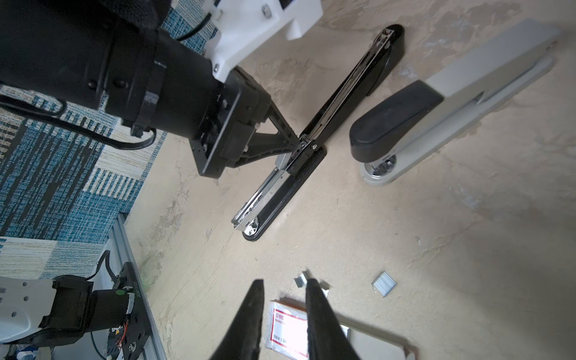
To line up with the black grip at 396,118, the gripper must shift right.
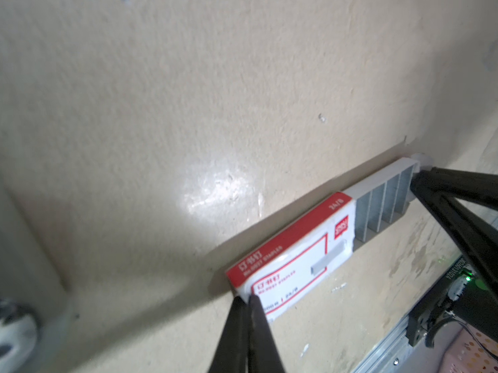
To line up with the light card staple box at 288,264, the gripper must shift right.
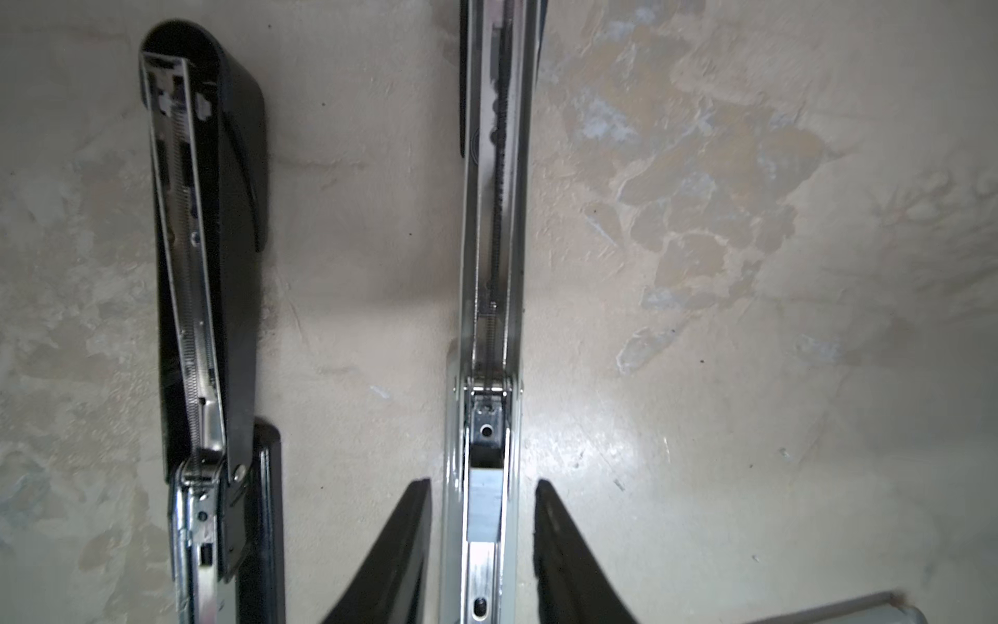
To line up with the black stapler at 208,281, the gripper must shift left.
